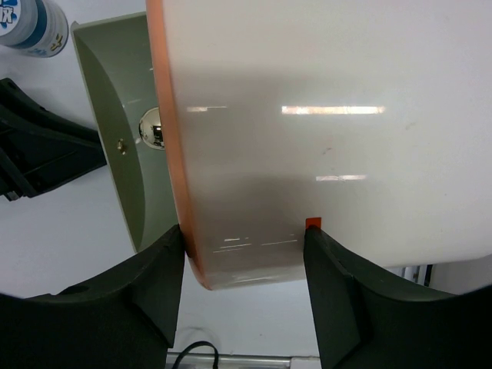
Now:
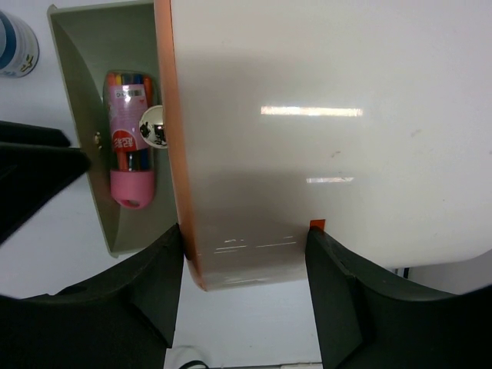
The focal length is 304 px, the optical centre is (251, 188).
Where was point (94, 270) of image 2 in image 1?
[111, 247]
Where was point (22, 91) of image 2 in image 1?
[52, 71]
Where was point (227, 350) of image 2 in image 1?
[237, 337]
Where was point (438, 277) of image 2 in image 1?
[465, 275]
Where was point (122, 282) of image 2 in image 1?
on the gripper
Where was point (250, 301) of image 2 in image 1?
[262, 288]
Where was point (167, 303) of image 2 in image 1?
on the gripper
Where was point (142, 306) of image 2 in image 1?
on the gripper
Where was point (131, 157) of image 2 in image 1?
hidden
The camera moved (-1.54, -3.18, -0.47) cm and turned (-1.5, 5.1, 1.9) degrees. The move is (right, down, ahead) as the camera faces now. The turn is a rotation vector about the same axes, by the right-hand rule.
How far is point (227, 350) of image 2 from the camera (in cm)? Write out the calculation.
In image 1: (237, 337)
Lens distortion: small
Corrected for the turn = (237, 337) rotated by (1.5, -5.1, -1.9) degrees = (215, 329)
Parallax in y = 329 - 350 = -21 px
Pixels from centre = 329 - 188 = 141 px
Depth = (focal length * move down - pixels from centre * move ahead) / parallax = (304 * (-3.18) - 141 * (-0.47)) / (-21) = (-966.72 - (-66.27)) / (-21) = -900.45 / (-21) = 42.9 cm
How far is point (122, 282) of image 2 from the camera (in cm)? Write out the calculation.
In image 1: it moves with the camera, so can't triangulate
Depth ~ 8.1 cm
